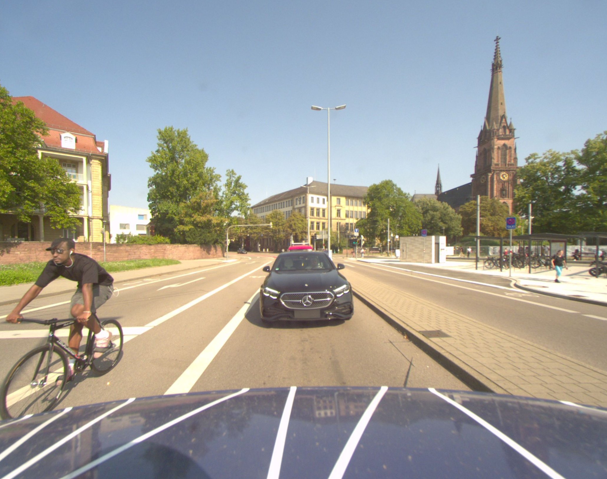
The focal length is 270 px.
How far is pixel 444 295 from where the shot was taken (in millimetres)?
9334

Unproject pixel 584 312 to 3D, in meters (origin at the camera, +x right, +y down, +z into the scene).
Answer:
(7.26, 1.91, 7.19)

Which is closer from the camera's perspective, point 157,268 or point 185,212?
point 157,268

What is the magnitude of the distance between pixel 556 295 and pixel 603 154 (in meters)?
53.1

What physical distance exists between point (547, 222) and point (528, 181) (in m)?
9.46

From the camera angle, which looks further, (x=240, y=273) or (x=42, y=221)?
(x=42, y=221)

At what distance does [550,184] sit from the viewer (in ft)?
183

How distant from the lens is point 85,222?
3556 cm

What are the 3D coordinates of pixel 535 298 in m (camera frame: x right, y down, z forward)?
(7.63, 1.98, 9.10)

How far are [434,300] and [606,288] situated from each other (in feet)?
33.5

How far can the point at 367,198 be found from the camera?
77578 millimetres

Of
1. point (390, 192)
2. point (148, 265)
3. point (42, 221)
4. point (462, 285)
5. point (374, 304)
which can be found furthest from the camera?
point (390, 192)

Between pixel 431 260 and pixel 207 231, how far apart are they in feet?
102

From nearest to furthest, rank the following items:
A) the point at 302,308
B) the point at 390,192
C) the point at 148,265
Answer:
the point at 302,308 < the point at 148,265 < the point at 390,192

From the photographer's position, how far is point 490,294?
9746 mm

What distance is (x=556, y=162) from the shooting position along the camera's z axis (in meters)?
55.0

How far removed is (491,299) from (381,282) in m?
4.58

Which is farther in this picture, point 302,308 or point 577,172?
point 577,172

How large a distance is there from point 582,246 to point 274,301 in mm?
50752

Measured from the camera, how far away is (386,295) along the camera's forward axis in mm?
8414

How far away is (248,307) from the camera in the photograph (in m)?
7.68

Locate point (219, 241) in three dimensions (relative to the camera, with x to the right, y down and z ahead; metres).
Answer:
(-16.53, 0.45, 51.69)

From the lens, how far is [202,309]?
24.7 feet
